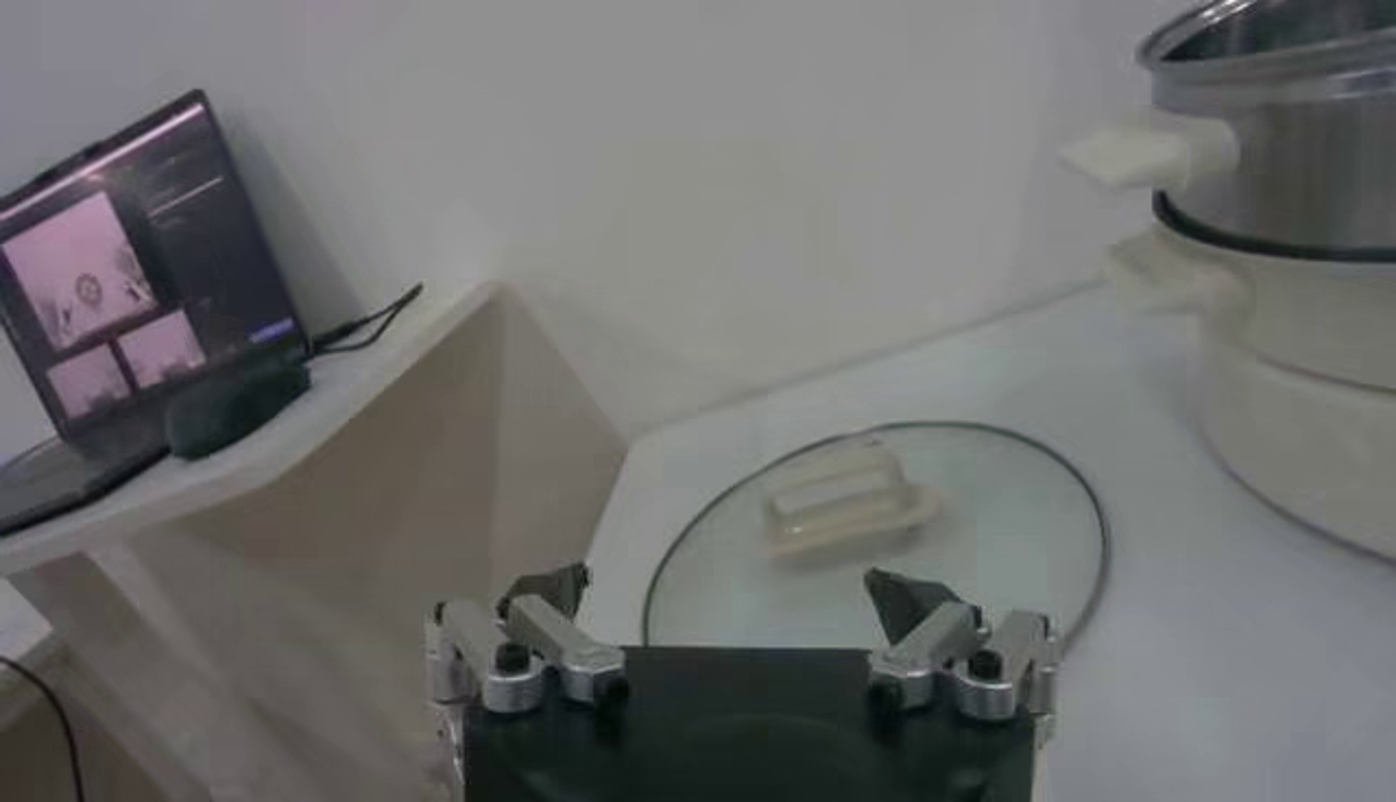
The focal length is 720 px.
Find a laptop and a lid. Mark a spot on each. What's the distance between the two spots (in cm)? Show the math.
Laptop: pixel (142, 288), depth ≈ 69.9 cm
Lid: pixel (777, 561), depth ≈ 46.9 cm
Gap across the image ≈ 63.8 cm
Depth gap = 69.9 - 46.9 = 23.0 cm
Straight-line distance = √(gap across the image² + depth gap²) = √(63.8² + 23.0²) = 67.8 cm
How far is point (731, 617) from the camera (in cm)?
44.2
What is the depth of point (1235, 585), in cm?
32.7
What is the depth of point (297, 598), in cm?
91.6
